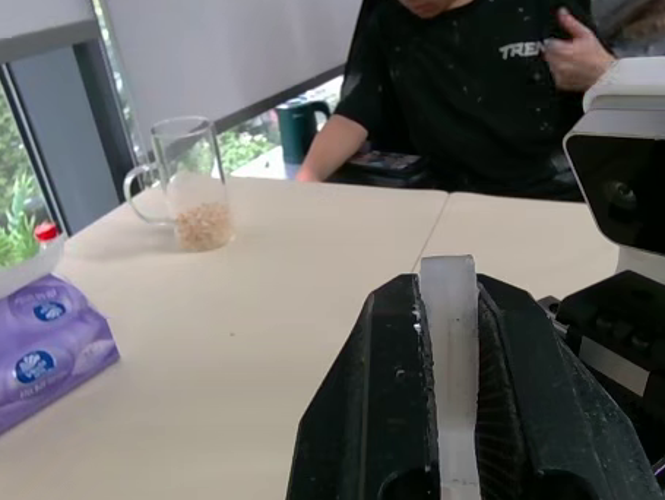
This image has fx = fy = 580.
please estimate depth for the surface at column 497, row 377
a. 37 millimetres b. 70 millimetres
b
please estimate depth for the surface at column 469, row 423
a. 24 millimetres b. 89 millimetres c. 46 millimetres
b
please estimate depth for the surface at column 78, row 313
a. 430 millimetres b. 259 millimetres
a
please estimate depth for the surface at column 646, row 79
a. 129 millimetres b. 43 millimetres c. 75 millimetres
a
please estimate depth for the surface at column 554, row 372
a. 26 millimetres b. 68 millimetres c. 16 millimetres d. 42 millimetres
b
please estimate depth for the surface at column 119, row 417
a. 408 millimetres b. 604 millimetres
a
